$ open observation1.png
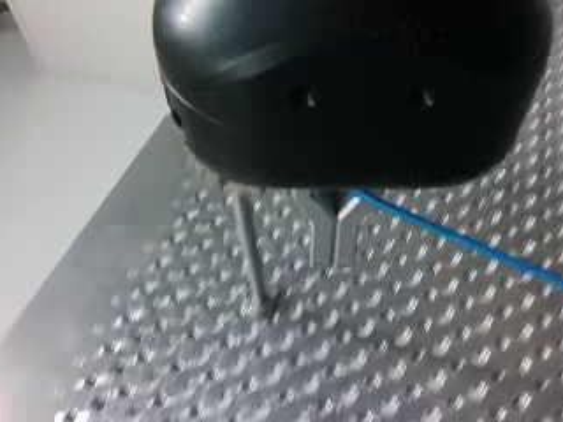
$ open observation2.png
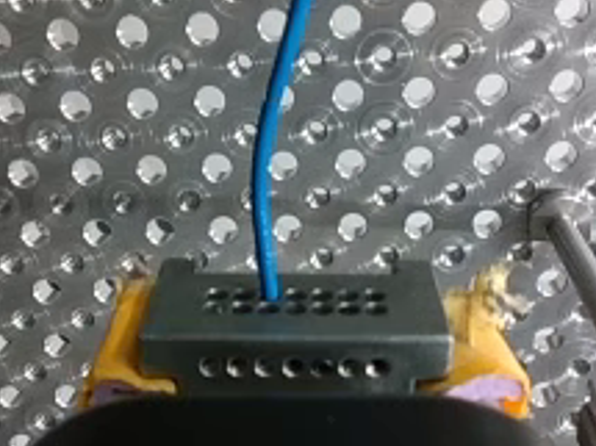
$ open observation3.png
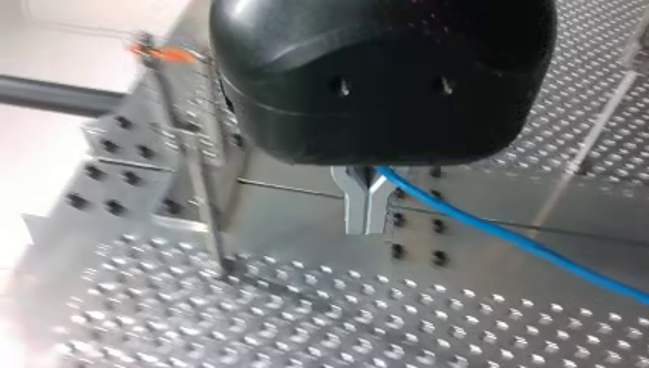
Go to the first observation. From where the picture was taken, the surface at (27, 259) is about 1246 millimeters away.
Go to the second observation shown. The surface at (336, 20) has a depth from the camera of 236 millimeters.
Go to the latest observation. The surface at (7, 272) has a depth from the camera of 321 millimeters.
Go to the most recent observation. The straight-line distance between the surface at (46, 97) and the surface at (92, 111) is 49 millimeters.
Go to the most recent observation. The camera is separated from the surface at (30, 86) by 470 millimeters.
